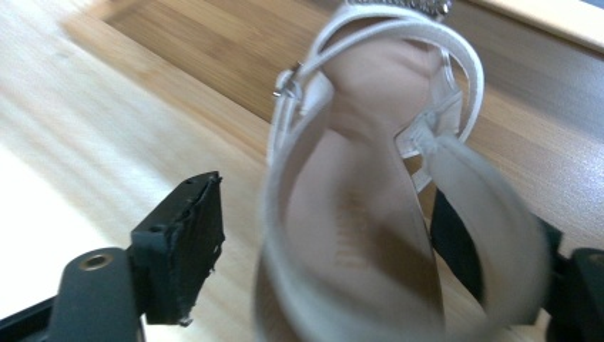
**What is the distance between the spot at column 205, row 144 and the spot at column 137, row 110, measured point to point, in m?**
0.051 m

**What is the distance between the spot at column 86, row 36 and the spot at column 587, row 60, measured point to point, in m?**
0.340 m

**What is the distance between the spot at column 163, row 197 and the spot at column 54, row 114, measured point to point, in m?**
0.092 m

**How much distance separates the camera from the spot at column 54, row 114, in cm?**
18.3 cm

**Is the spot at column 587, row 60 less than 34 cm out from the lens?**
yep

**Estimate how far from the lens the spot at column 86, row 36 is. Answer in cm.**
20.4 cm

